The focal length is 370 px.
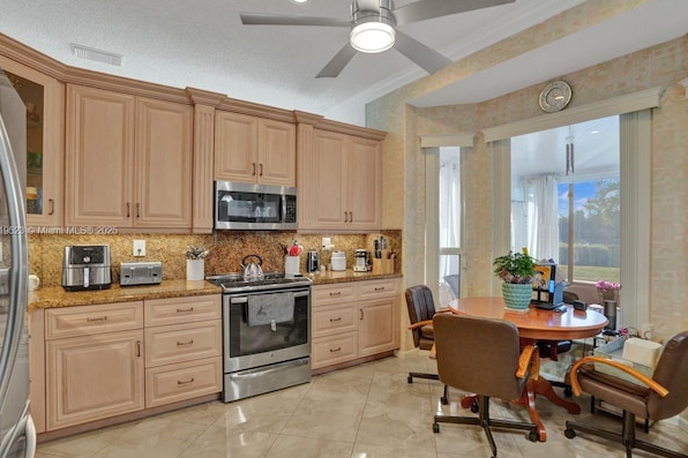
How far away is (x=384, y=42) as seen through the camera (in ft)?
6.96

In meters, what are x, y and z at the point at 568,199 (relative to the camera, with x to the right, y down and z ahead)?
(2.19, -0.29, 3.60)

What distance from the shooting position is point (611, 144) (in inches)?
125

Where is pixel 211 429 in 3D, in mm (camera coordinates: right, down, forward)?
(-918, 1394, 2547)

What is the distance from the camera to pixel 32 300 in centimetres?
233

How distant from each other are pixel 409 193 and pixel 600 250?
1863 millimetres

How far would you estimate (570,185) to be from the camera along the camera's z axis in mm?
3578

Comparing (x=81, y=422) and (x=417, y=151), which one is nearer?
(x=81, y=422)

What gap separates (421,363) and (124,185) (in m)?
3.23

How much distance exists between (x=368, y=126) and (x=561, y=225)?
2.41 meters

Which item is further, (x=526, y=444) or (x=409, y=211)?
(x=409, y=211)

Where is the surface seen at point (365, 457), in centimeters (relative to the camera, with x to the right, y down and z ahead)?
(13, 139, 224)

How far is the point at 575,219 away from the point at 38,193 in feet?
14.6

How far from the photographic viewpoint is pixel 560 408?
2855 millimetres

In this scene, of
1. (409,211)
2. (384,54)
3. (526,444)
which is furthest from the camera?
(409,211)

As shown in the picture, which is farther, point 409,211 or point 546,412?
point 409,211

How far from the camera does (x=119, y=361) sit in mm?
2569

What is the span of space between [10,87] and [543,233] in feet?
13.4

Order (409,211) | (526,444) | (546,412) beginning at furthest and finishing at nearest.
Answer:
(409,211)
(546,412)
(526,444)

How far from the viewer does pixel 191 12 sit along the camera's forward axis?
9.02ft

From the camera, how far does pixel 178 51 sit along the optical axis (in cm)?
333

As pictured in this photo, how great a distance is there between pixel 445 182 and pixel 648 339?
233 centimetres
